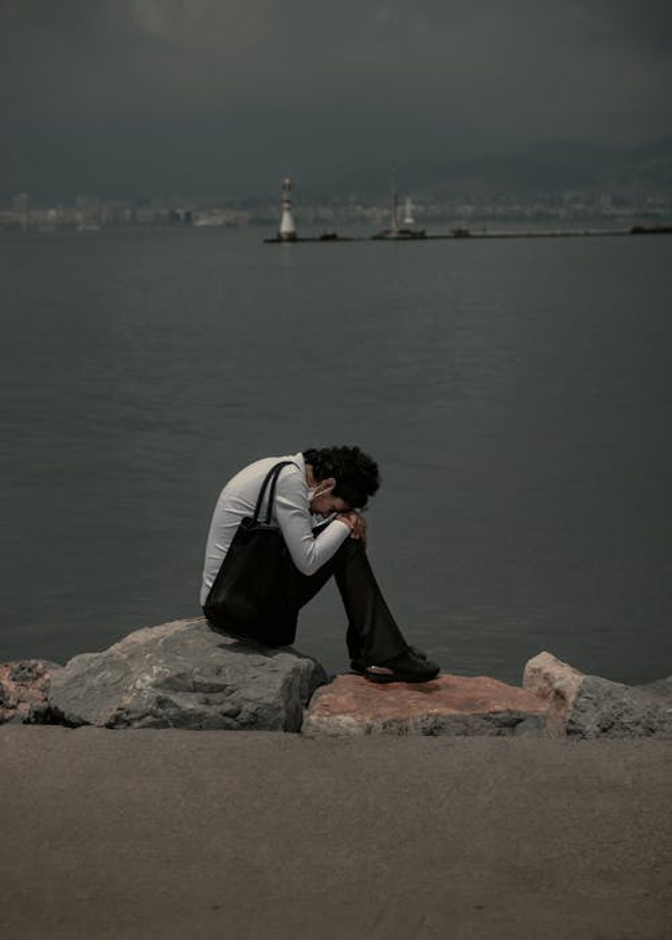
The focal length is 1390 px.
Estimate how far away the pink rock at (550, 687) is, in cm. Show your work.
Opposite edges: (572, 666), (550, 729)
Real size ≈ 19.9 cm
Apparent size = √((572 - 550)² + (729 - 666)²) = 67 px
Distance = focal length × real size / apparent size = 1390 × 19.9 / 67 = 412.9 cm
